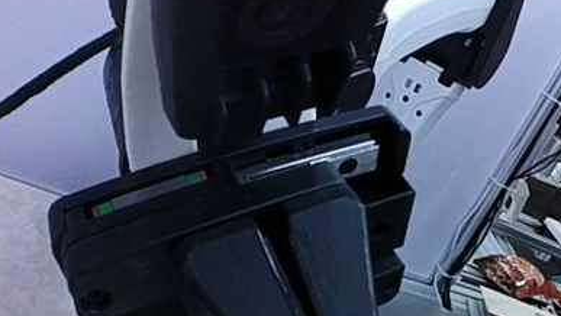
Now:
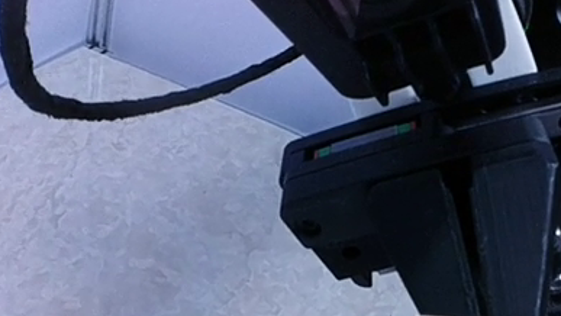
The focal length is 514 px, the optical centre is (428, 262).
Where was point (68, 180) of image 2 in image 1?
out of view
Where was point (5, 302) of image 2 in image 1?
out of view
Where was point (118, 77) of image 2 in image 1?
out of view
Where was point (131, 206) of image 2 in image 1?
out of view
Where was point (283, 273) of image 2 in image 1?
out of view
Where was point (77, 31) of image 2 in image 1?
out of view
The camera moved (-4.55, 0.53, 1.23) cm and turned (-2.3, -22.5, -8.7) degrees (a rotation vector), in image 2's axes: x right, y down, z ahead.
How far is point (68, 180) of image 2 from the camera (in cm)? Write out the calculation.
Same point in image 1: out of view, so can't triangulate
Depth by eye ≈ 44.5 cm
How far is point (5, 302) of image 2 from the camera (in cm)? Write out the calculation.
Same point in image 1: out of view, so can't triangulate
Depth by eye ≈ 32.6 cm
